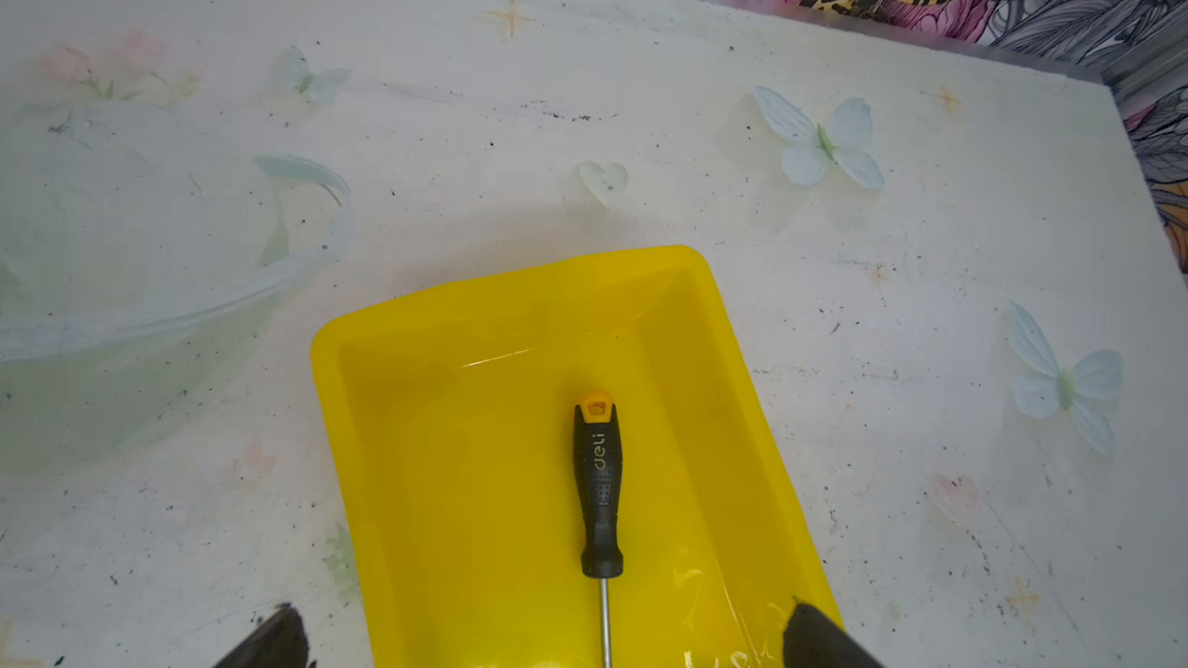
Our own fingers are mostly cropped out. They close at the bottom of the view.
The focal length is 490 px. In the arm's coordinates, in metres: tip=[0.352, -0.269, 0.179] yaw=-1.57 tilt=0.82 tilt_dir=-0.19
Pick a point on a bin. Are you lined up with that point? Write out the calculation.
Bin: at (357, 469)
Spot straight below the gripper: (483, 582)
Gap right in the image ≈ -0.054 m
Gap up in the image ≈ 0.042 m
Image right, in the arm's axes = (cos(yaw), sin(yaw)) = (cos(-1.57), sin(-1.57)) = (0.001, -1.000)
Image up, in the arm's axes = (-sin(yaw), cos(yaw)) = (1.000, 0.001)
Move = gap right × image right + gap up × image up = -0.054 × (0.001, -1.000) + 0.042 × (1.000, 0.001) = (0.042, 0.054) m
New position = tip + move = (0.352, -0.269) + (0.042, 0.054) = (0.394, -0.215) m
Distance to move = √(0.042² + 0.054²) = 0.068 m
Lined up (within 0.02 m)? 0.068 ≥ 0.02, so no
